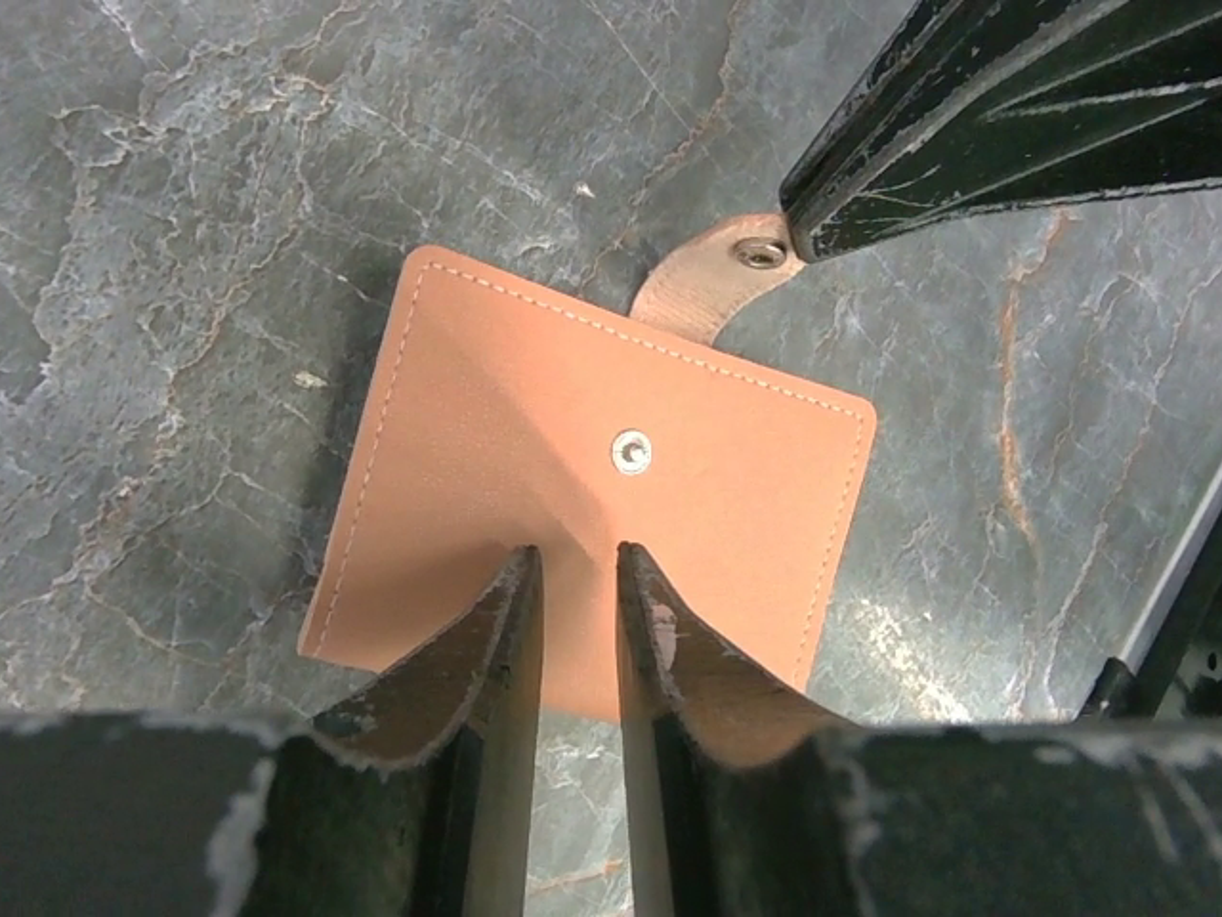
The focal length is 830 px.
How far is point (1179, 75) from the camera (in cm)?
11.6
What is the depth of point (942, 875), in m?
0.030
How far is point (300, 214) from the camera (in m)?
0.152
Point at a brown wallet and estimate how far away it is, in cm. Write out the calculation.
Pixel: (571, 434)
Edge pixels: (542, 699), (646, 326)
Span in the image = √((646 - 542)² + (699 - 326)²) = 387 px
Real span ≈ 7.5 cm
Distance from the camera = focal length · real span / span in the image = 830 · 7.5 / 387 = 16.1 cm
